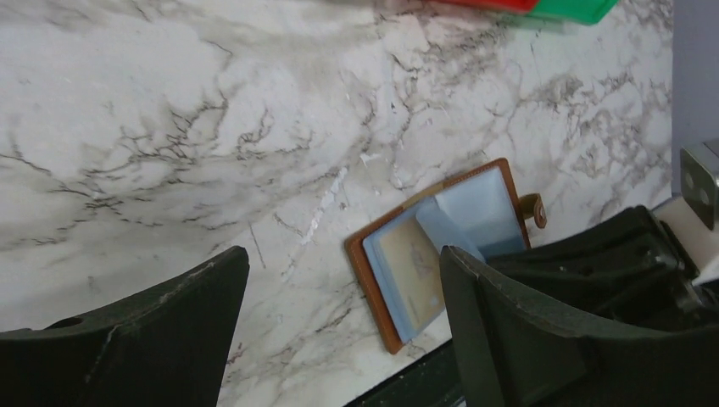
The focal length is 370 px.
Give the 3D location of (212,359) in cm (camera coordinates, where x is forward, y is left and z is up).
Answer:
(11.4, 4.7, -4.7)

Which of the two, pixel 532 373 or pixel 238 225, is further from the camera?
pixel 238 225

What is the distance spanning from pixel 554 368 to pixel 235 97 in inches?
7.94

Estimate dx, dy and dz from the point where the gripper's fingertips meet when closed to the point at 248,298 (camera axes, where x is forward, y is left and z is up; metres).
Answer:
(0.074, 0.063, -0.037)

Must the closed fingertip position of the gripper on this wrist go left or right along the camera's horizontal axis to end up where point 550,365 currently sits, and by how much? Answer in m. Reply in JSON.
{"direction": "right", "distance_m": 0.042}

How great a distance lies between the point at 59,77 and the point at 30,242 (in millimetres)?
76

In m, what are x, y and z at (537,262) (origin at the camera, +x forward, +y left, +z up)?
(0.257, -0.122, -0.038)

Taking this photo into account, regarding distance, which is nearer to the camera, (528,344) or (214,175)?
(528,344)

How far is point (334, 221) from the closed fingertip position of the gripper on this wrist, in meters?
0.106

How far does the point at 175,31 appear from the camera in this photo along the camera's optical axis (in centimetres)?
19.0

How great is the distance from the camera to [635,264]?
21.8 centimetres

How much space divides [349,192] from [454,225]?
0.281ft

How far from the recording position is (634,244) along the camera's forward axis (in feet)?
0.742

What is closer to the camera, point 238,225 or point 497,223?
point 238,225

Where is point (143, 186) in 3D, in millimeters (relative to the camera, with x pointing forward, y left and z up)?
(187, 113, 11)

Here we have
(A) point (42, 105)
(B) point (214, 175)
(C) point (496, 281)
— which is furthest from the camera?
(B) point (214, 175)

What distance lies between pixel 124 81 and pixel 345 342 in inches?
8.30

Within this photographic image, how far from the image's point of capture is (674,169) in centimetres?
62.6

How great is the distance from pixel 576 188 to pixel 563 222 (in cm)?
4.7

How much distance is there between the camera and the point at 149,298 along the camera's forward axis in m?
0.089

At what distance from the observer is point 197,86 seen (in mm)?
198

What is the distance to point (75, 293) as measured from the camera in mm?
175

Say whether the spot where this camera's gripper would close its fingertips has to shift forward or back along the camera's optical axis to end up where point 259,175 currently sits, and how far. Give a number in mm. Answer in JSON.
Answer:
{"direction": "forward", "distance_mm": 72}

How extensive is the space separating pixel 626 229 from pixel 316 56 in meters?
0.231

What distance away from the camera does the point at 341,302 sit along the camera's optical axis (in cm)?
26.3

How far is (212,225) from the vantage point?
208 mm

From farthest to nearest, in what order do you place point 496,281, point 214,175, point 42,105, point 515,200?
point 515,200 → point 214,175 → point 42,105 → point 496,281
